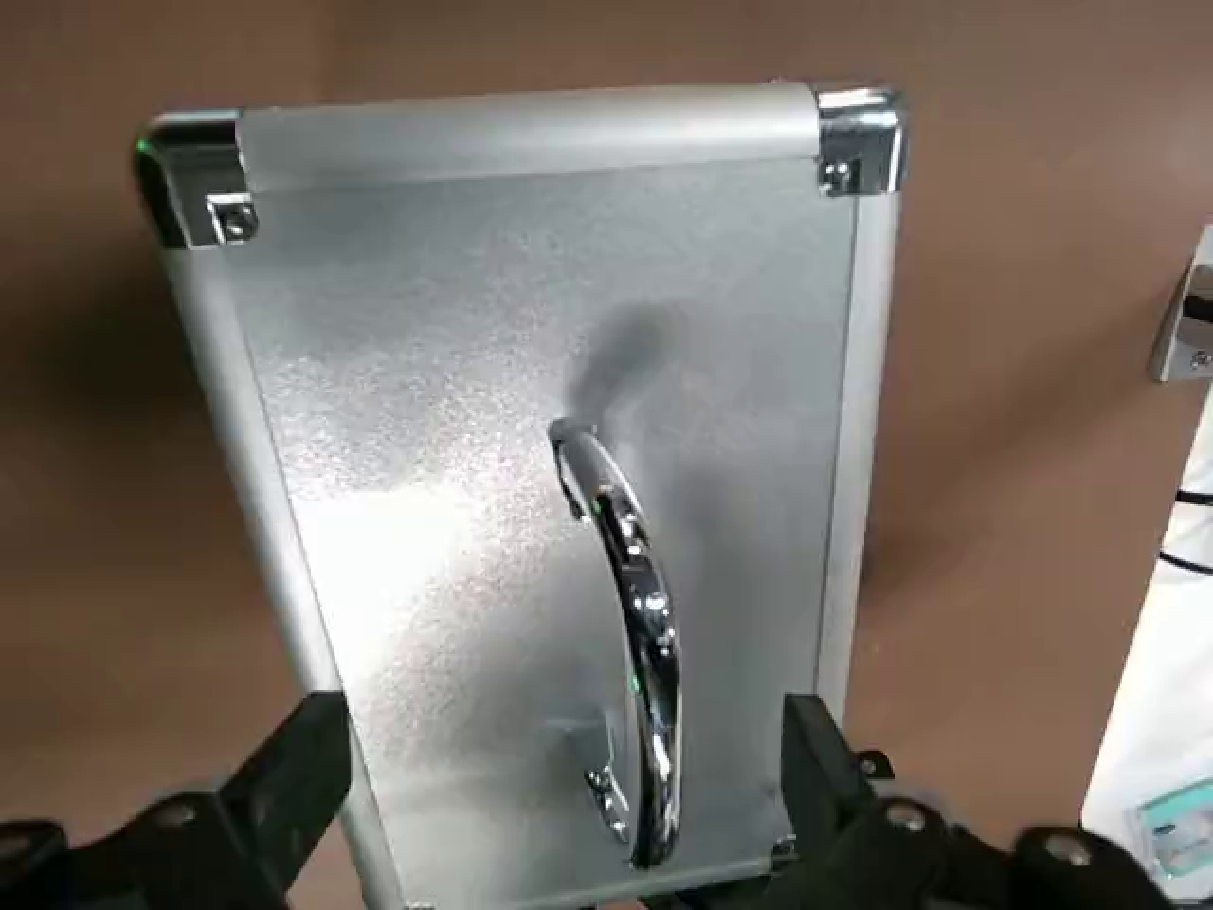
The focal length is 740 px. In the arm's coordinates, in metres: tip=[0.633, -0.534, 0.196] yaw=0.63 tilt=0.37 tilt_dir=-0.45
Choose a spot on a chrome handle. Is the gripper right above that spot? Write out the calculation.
Chrome handle: at (633, 626)
Going straight down, the gripper lands at: (555, 608)
Gap right in the picture ≈ 0.012 m
Gap up in the picture ≈ 0.025 m (as if seen from straight overhead; perspective puts the point's pixel below the landing spot)
Picture right, in the arm's axes = (cos(yaw), sin(yaw)) = (cos(0.63), sin(0.63)) = (0.808, 0.589)
Picture up, in the arm's axes = (-sin(yaw), cos(yaw)) = (-0.589, 0.808)
Move = gap right × picture right + gap up × picture up = 0.012 × (0.808, 0.589) + 0.025 × (-0.589, 0.808) = (-0.005, 0.027) m
Target = tip + move = (0.633, -0.534) + (-0.005, 0.027) = (0.628, -0.507) m
Length of the move = √((-0.005)² + 0.027²) = 0.027 m
Lined up (within 0.02 m)? 0.027 ≥ 0.02, so no
